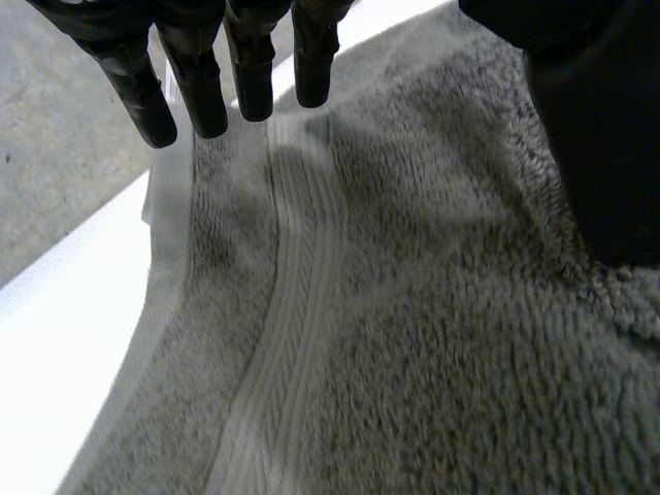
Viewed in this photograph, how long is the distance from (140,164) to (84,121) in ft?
0.26

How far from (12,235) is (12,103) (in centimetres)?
14.6

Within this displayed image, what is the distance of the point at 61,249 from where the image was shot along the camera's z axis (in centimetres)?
45.3

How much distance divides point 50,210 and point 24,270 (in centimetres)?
7.6

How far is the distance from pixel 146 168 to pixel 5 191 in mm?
153

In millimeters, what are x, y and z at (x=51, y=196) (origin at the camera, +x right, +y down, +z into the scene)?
(-332, -65, 475)

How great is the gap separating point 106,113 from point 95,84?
0.04 m

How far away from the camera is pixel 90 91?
0.48 meters

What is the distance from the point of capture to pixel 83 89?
0.47m

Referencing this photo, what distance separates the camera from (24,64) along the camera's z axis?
1.435 feet

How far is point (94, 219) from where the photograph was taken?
1.574 ft

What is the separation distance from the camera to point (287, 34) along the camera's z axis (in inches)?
24.06

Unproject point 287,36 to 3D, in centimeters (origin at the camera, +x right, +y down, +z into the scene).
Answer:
(-6.7, -32.6, 61.2)

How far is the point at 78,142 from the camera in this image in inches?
18.96

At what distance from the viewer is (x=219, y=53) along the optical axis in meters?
0.56

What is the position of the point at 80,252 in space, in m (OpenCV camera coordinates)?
(-0.245, 0.001, 0.393)

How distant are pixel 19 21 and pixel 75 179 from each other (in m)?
0.17

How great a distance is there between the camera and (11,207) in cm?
45.6
